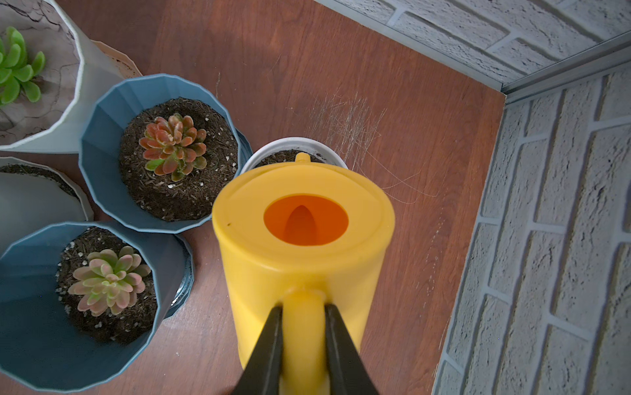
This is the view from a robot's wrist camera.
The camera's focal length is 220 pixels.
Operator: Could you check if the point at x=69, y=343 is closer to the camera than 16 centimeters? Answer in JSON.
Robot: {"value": false}
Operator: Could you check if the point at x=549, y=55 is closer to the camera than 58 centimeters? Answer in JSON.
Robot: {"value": true}
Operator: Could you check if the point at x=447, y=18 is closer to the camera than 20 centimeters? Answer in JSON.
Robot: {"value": false}
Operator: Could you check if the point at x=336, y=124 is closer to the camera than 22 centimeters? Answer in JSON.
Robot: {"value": false}
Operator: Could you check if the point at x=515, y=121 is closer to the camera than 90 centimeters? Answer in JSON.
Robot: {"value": true}
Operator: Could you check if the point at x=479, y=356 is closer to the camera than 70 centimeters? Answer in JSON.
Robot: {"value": true}
